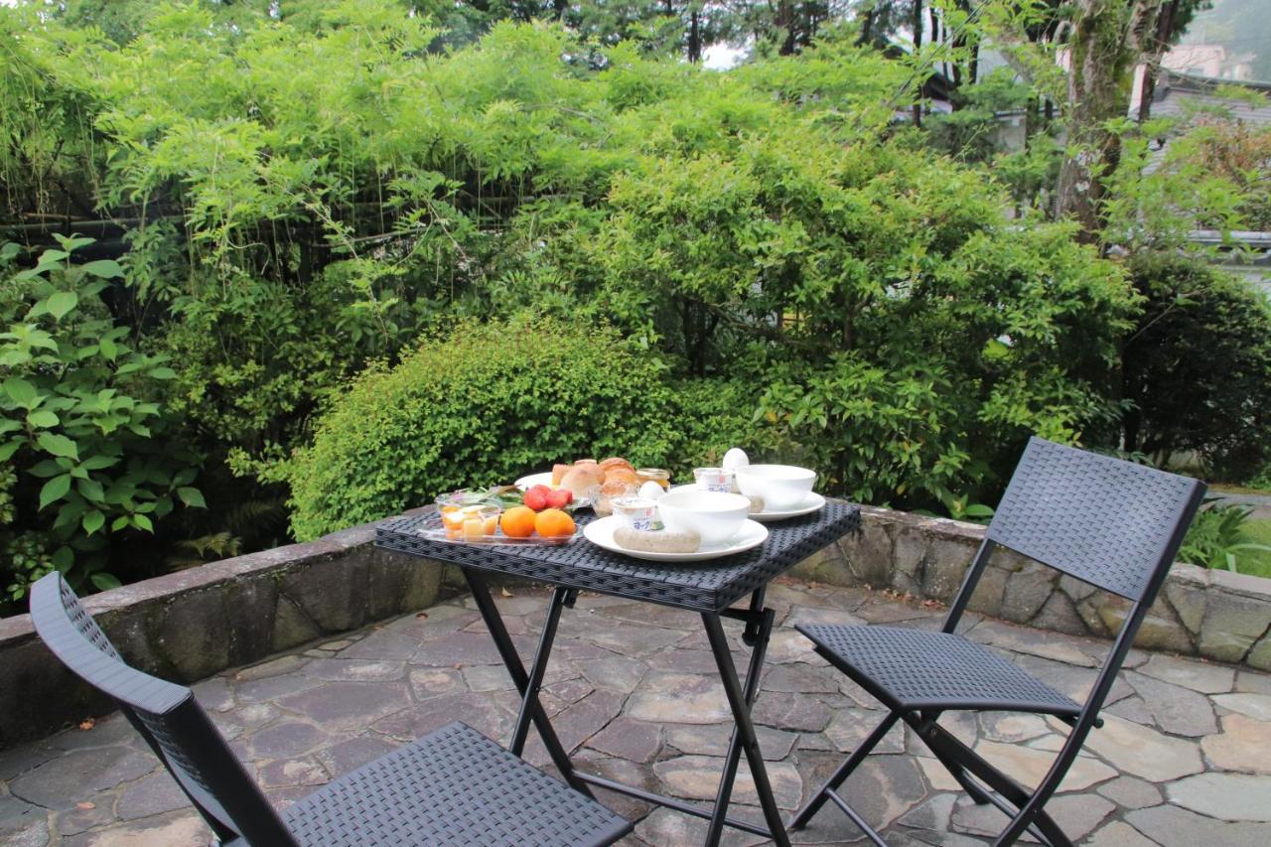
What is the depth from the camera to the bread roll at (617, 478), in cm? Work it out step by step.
Edge pixels: (601, 484), (638, 484)
Real size across the view ≈ 9.0 cm
Size in pixels = 638 - 601 = 37 px
Focal length ≈ 880 px
Depth = focal length · real size / size in pixels = 880 · 9.0 / 37 = 214.1 cm
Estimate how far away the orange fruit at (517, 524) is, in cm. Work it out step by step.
Edge pixels: (499, 522), (535, 522)
Real size across the view ≈ 7.8 cm
Size in pixels = 535 - 499 = 36 px
Depth = focal length · real size / size in pixels = 880 · 7.8 / 36 = 190.7 cm
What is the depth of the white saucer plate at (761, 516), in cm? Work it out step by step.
Edge pixels: (674, 488), (825, 498)
Real size across the view ≈ 35.7 cm
Size in pixels = √((825 - 674)² + (498 - 488)²) = 151 px
Depth = focal length · real size / size in pixels = 880 · 35.7 / 151 = 208.1 cm
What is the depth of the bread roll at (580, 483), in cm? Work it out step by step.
Edge pixels: (560, 481), (601, 481)
Real size across the view ≈ 10.4 cm
Size in pixels = 601 - 560 = 41 px
Depth = focal length · real size / size in pixels = 880 · 10.4 / 41 = 223.2 cm
